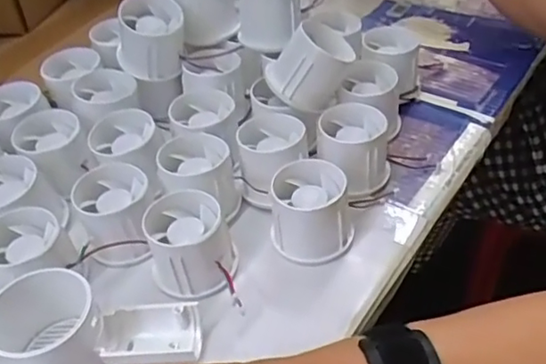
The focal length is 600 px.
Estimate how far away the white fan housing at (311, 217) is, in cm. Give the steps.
Edge pixels: (311, 157), (311, 264)
True size ≈ 7.4 cm
Size in the image = 264 - 157 = 107 px
Distance from the camera = focal length * true size / size in the image = 600 * 7.4 / 107 = 41.5 cm
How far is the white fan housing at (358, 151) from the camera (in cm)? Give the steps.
Edge pixels: (352, 102), (352, 201)
True size ≈ 7.6 cm
Size in the image = 201 - 102 = 99 px
Distance from the camera = focal length * true size / size in the image = 600 * 7.6 / 99 = 46.1 cm
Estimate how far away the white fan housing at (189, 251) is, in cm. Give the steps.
Edge pixels: (172, 192), (203, 297)
True size ≈ 7.3 cm
Size in the image = sqrt((203 - 172)^2 + (297 - 192)^2) = 109 px
Distance from the camera = focal length * true size / size in the image = 600 * 7.3 / 109 = 40.2 cm
